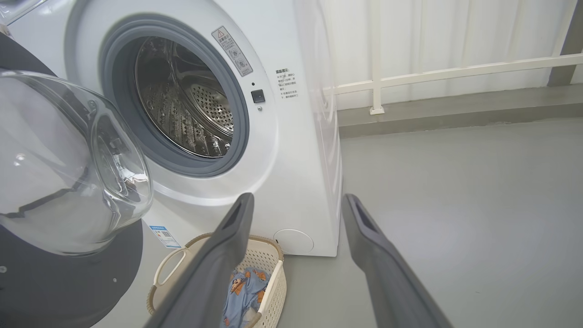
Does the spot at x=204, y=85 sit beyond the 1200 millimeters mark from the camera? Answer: no
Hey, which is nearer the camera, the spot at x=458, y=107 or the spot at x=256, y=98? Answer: The spot at x=256, y=98 is the nearer one.
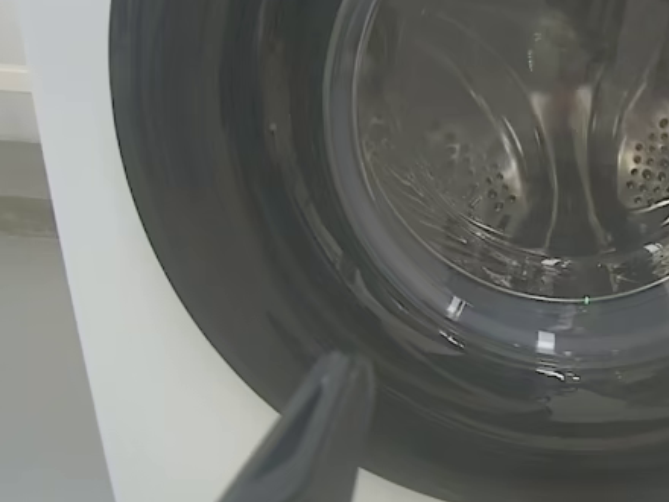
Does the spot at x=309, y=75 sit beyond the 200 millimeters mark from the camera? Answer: yes
